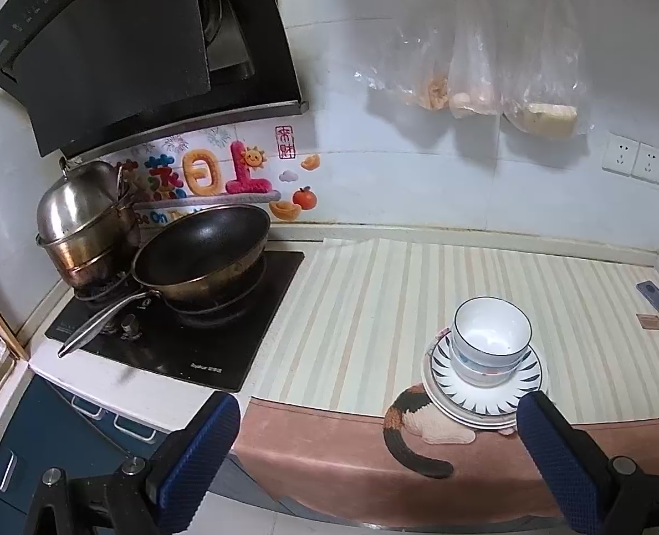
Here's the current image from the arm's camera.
Query: Depth estimate for point 279,456, please.
Result: 17.2 inches.
Query: For this image, determine the depth of point 418,509.
Result: 16.8 inches.
Query: How much distance lies between point 418,509 and point 106,384, point to point?
Result: 25.4 inches.
Query: does point 240,435 sit further than 50 inches away from the lens
True or false?
Result: False.
